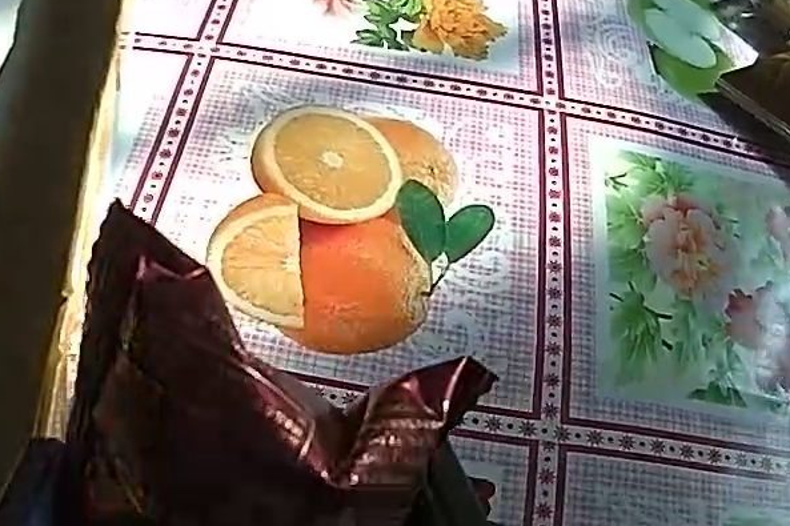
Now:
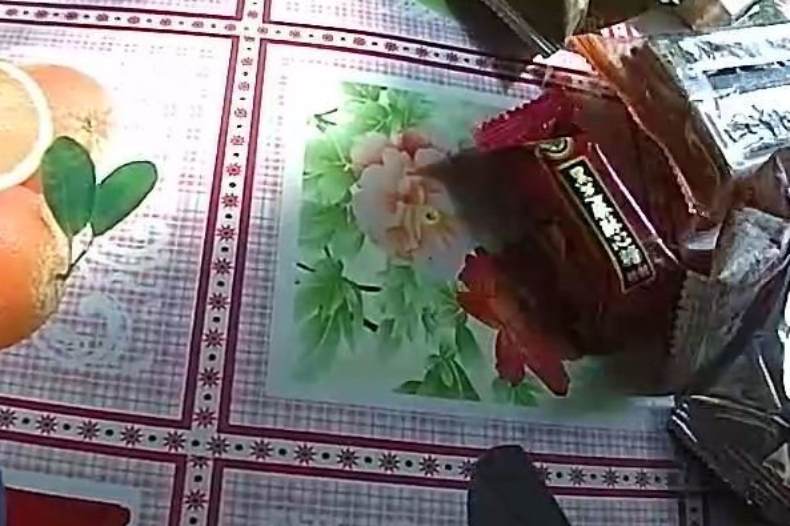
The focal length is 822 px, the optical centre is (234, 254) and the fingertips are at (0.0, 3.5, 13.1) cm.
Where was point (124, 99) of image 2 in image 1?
[457, 152]
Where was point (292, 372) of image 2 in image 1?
[613, 378]
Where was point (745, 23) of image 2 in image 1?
out of view
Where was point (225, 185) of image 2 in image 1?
[549, 229]
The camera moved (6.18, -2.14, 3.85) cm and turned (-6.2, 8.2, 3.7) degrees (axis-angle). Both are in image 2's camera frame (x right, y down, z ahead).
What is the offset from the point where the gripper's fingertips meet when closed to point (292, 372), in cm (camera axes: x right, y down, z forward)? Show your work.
Match in image 1: (613, 378)
Lens distortion: too large to triangulate
Depth by eye: about 18.4 cm
Right of the camera = (x - centre x) * depth / focal length = (292 - 234) * 18.4 / 822 = 1.3 cm
Down from the camera = (y - centre y) * depth / focal length = (372 - 254) * 18.4 / 822 = 2.6 cm
Offset = (right, down, depth) - fingertips = (1.3, 2.6, 18.4) - (0.0, 3.5, 13.1) = (1.3, -0.9, 5.3) cm
Between the fingers? no
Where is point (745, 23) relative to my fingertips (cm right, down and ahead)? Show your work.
Match in image 1: out of view, so can't triangulate
Depth by eye: about 23.4 cm
Right of the camera: about 17.5 cm
Down from the camera: about -7.9 cm
Offset = (right, down, depth) - fingertips = (17.5, -7.9, 23.4) - (0.0, 3.5, 13.1) = (17.5, -11.4, 10.3) cm
Between the fingers? no
